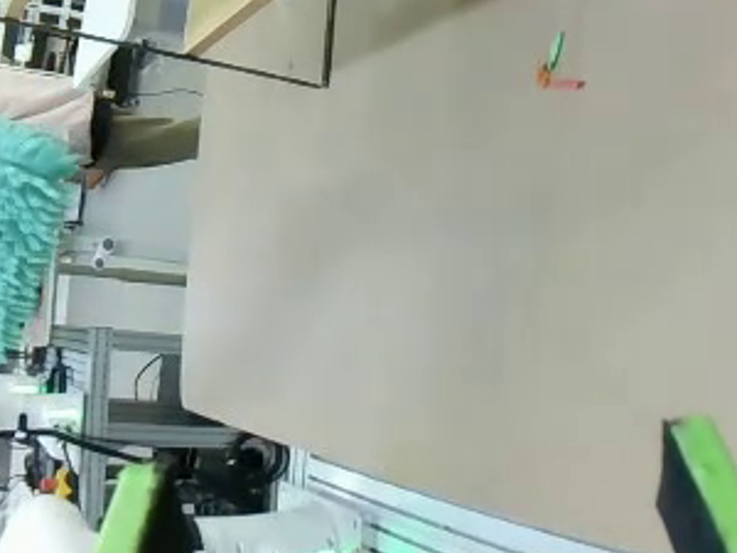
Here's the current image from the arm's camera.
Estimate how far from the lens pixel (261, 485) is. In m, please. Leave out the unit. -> 2.674
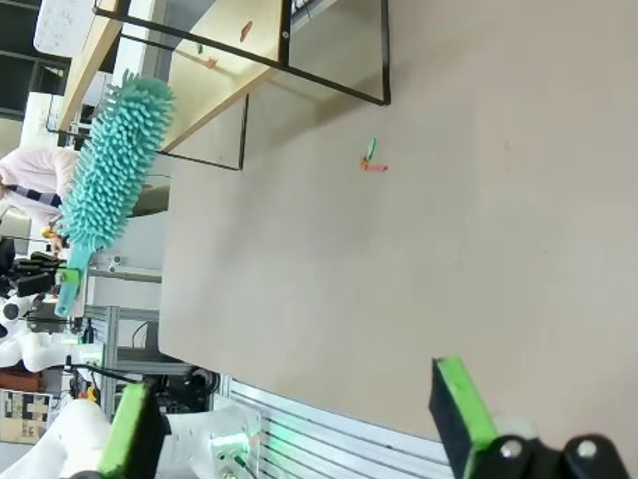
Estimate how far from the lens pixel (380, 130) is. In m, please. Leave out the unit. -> 0.611
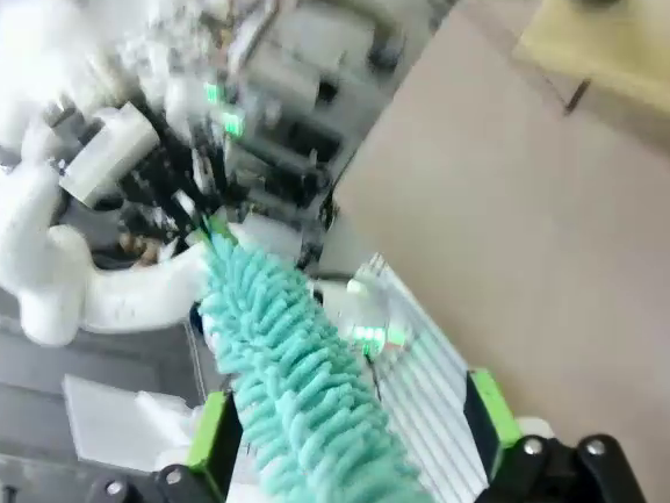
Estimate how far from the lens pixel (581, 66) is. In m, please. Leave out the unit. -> 0.351
